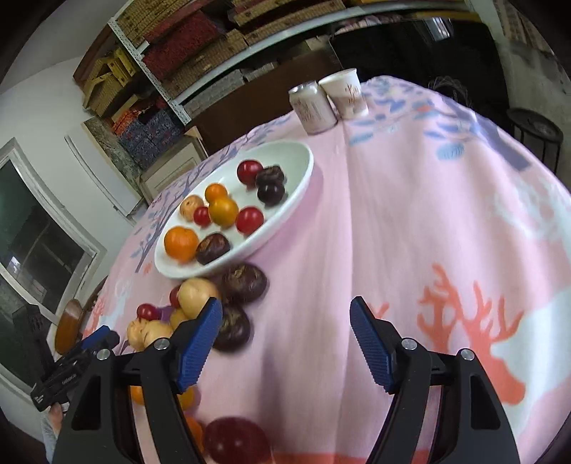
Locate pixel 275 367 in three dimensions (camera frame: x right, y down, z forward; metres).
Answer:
(-0.008, 0.087, 0.137)

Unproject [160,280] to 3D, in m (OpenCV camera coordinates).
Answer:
(-0.195, 0.057, 0.298)

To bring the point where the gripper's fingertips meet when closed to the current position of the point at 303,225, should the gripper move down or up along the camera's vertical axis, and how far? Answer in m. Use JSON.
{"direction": "up", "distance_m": 0.055}

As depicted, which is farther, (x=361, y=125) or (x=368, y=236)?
(x=361, y=125)

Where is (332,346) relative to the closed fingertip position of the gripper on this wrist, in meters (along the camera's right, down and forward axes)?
(0.028, 0.029, -0.002)

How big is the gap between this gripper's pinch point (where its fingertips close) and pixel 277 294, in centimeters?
5.2

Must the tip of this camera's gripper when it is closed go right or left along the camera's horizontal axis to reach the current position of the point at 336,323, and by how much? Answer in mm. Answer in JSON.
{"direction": "right", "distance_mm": 32}

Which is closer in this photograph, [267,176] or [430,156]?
[430,156]

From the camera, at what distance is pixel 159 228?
1.484 feet

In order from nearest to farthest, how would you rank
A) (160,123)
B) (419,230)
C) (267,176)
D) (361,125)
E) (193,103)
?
1. (419,230)
2. (267,176)
3. (361,125)
4. (193,103)
5. (160,123)

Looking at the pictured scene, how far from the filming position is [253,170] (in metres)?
0.301

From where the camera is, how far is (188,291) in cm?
17.9

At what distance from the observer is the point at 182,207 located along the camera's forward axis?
335mm

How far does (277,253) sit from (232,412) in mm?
148

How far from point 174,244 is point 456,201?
0.288 m

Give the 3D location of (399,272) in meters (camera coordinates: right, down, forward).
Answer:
(0.076, 0.019, 0.134)

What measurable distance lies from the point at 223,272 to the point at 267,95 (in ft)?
3.529

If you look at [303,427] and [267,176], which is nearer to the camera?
[303,427]

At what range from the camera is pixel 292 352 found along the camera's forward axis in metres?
0.139

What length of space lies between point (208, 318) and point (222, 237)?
5.66 inches

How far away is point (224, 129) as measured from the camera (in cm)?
108.2

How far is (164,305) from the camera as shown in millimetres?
251

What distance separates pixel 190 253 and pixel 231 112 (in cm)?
107.6

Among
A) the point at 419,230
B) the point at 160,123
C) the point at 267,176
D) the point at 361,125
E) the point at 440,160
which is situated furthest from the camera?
the point at 160,123

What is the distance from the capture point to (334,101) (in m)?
0.318

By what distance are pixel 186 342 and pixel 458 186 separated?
214 millimetres

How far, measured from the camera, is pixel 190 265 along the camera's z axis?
0.826ft
